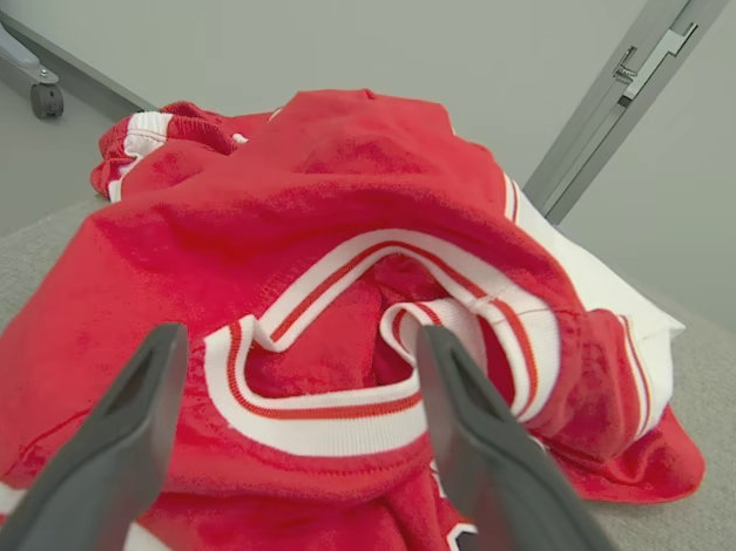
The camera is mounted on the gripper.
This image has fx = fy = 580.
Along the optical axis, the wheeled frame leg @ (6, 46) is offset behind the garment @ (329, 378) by 75.3 centimeters.
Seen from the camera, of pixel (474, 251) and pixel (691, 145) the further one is pixel (691, 145).
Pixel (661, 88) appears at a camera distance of 62.4 centimeters.
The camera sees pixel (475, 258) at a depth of 17.8 centimeters.
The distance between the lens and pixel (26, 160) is 84.8 centimeters.
